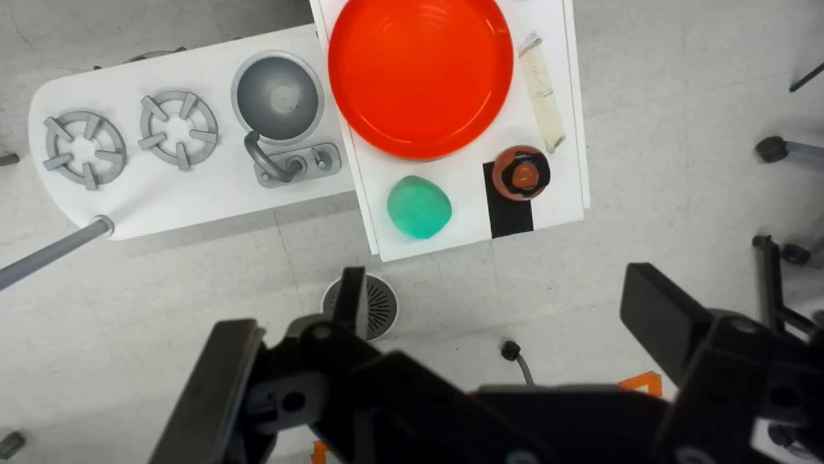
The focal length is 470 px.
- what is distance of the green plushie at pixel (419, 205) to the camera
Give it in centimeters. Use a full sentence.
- Measured from the camera, the green plushie at pixel (419, 205) is 46.8 cm away.
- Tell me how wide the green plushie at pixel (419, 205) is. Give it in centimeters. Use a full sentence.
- The green plushie at pixel (419, 205) has a width of 6.5 cm.
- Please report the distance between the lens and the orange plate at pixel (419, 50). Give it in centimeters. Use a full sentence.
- The estimated depth of the orange plate at pixel (419, 50) from the camera is 47.5 cm.
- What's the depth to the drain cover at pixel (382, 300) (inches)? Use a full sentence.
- Seen from the camera, the drain cover at pixel (382, 300) lies at a depth of 55.5 in.
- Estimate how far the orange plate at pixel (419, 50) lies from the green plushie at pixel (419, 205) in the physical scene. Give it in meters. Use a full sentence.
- The distance of the green plushie at pixel (419, 205) from the orange plate at pixel (419, 50) is about 0.156 m.
